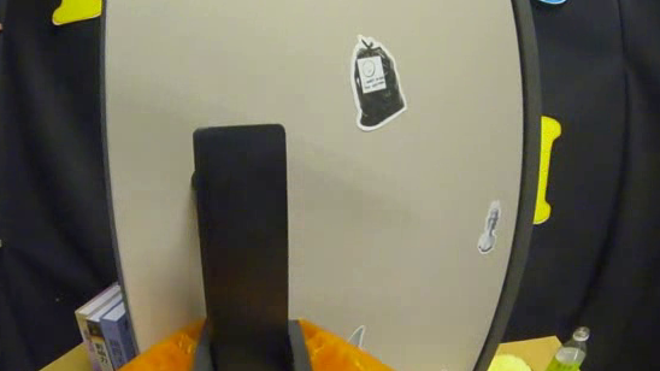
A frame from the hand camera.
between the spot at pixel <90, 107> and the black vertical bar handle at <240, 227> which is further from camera The spot at pixel <90, 107>
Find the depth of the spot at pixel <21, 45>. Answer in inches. About 28.5in
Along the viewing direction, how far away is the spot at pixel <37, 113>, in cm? About 75.2cm
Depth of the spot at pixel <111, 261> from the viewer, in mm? About 828mm
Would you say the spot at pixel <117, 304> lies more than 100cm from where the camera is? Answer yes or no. No
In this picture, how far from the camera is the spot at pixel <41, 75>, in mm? About 745mm
